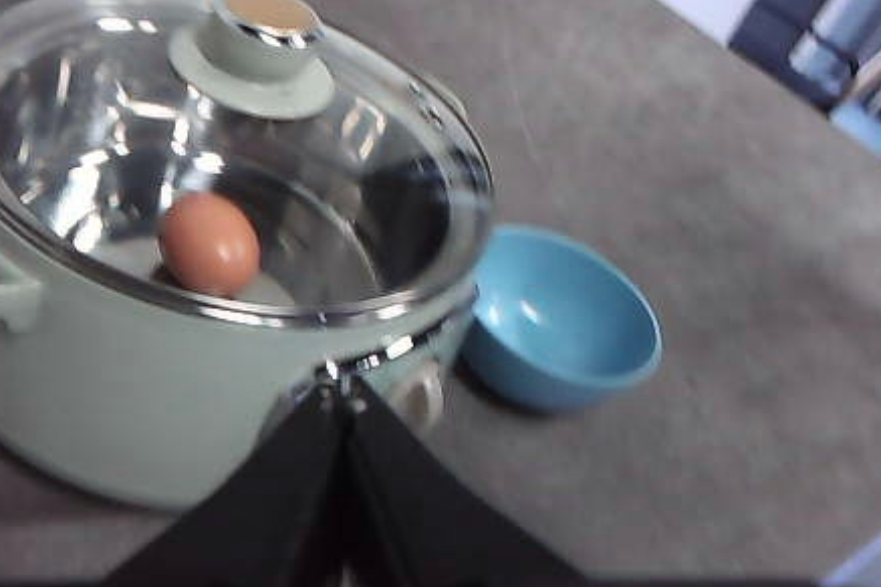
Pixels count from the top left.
1. How far left or right should I steer the arm to line up with the brown egg?
left by 0.060 m
2. Does the hand's line of travel pass the pot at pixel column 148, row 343 at a distance of 0.05 m or less? Yes or no?
no
3. Would a 0.07 m advance of the TCP along its approach vector fall short of the pot? Yes or no?
yes
